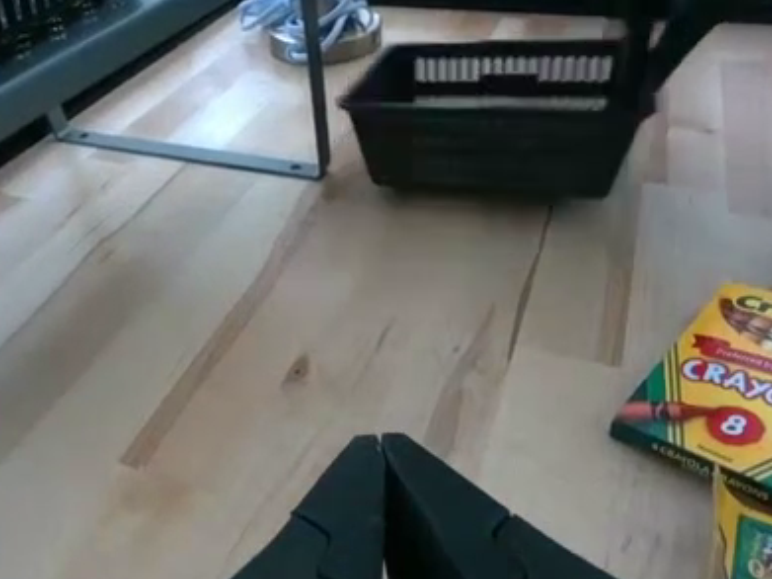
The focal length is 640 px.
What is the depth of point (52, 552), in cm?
22.5
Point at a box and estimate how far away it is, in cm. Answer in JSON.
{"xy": [767, 402], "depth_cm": 22.3}
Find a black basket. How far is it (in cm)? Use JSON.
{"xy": [496, 115], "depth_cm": 31.6}
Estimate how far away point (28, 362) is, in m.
0.30
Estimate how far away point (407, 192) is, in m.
0.38
